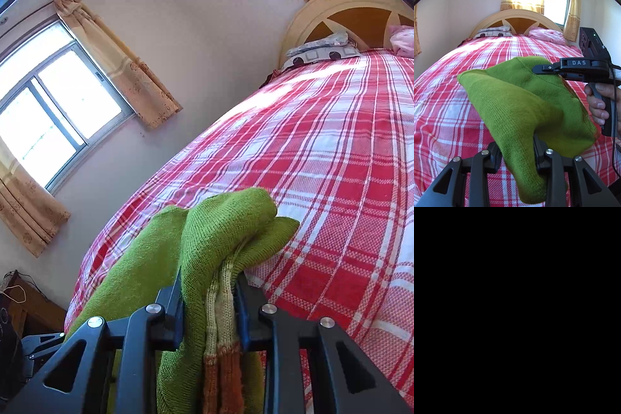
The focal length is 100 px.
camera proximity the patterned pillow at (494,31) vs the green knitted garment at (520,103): The green knitted garment.
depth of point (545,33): 115.8 centimetres.
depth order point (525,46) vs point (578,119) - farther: Point (525,46).
